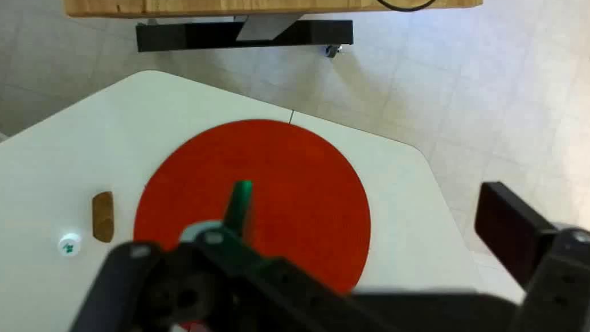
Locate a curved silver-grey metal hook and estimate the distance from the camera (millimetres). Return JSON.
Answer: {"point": null, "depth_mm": null}
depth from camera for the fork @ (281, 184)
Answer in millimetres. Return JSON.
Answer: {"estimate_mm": null}
Checking: how far is the spot at (483, 102) from my camera right now, in millimetres? Return JSON.
Answer: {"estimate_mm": 1579}
What's the length of the vector from the spot at (366, 207) to the spot at (403, 0), in millimetres? Return JSON.
Answer: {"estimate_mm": 325}
